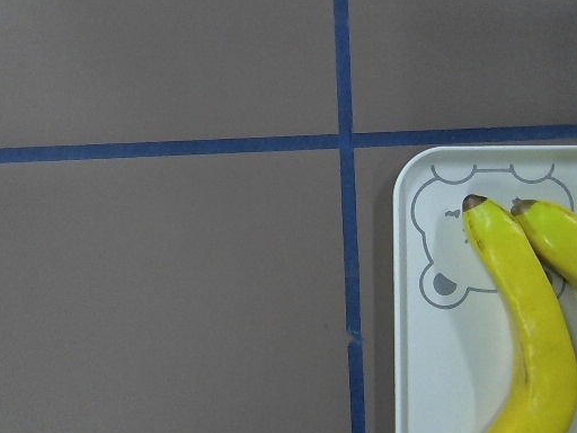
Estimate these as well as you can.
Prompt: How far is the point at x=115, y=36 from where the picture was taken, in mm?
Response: roughly 353 mm

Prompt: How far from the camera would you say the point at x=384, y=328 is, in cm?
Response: roughly 36.5 cm

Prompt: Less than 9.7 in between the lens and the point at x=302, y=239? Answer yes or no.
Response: no

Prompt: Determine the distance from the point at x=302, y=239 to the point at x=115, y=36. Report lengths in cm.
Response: roughly 18.8 cm

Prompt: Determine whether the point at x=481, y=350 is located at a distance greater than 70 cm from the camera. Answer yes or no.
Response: no

